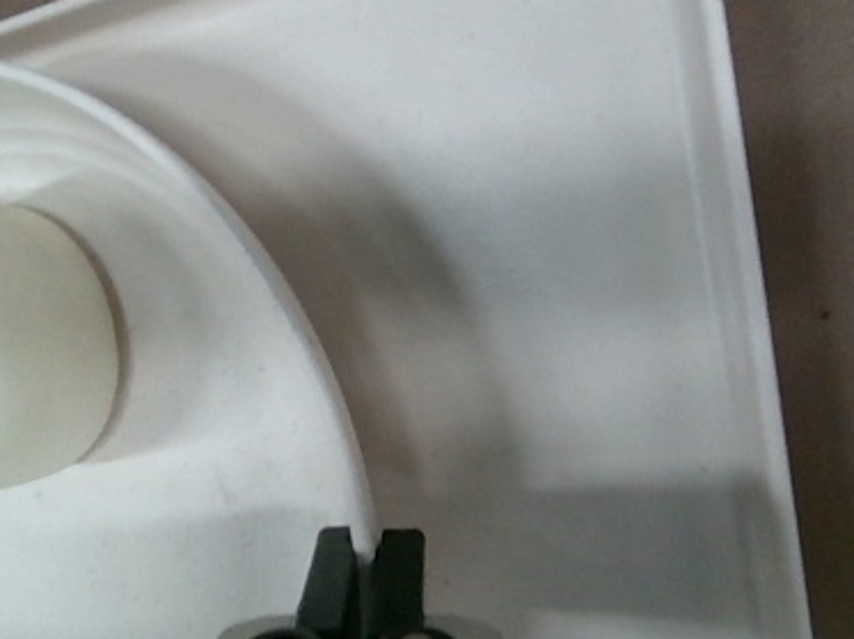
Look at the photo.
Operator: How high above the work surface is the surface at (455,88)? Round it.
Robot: 0 inches
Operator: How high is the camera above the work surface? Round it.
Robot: 6 inches
